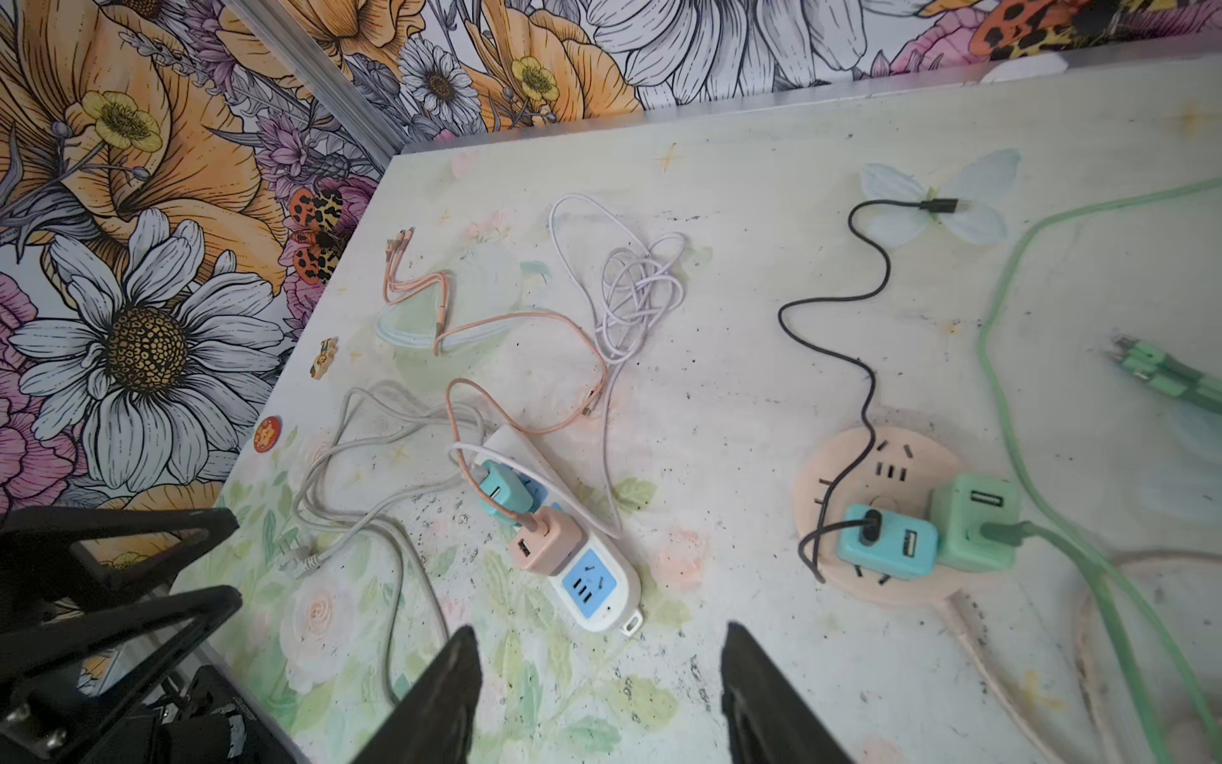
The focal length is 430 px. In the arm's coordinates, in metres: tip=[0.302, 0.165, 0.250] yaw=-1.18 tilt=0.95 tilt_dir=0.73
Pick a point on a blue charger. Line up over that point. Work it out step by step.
Blue charger: pixel (893, 547)
Where the gripper would land: (738, 615)
Offset right in the picture ≈ 0.090 m
Offset up in the picture ≈ 0.031 m
Picture right, in the arm's axes = (cos(yaw), sin(yaw)) = (cos(-1.18), sin(-1.18)) = (0.381, -0.925)
Picture up, in the arm's axes = (-sin(yaw), cos(yaw)) = (0.925, 0.381)
Move = offset right × picture right + offset up × picture up = 0.090 × (0.381, -0.925) + 0.031 × (0.925, 0.381) = (0.063, -0.071) m
Target = tip + move = (0.302, 0.165) + (0.063, -0.071) = (0.365, 0.094) m
Distance to move = √(0.063² + (-0.071)²) = 0.095 m
Lined up already (within 0.02 m)? 0.095 ≥ 0.02, so no
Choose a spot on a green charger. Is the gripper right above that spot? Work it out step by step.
Green charger: pixel (977, 500)
Where the gripper would land: (738, 615)
Offset right in the picture ≈ 0.130 m
Offset up in the picture ≈ 0.051 m
Picture right, in the arm's axes = (cos(yaw), sin(yaw)) = (cos(-1.18), sin(-1.18)) = (0.381, -0.925)
Picture up, in the arm's axes = (-sin(yaw), cos(yaw)) = (0.925, 0.381)
Move = offset right × picture right + offset up × picture up = 0.130 × (0.381, -0.925) + 0.051 × (0.925, 0.381) = (0.097, -0.101) m
Target = tip + move = (0.302, 0.165) + (0.097, -0.101) = (0.399, 0.064) m
Distance to move = √(0.097² + (-0.101)²) = 0.140 m
Lined up (within 0.02 m)? 0.140 ≥ 0.02, so no
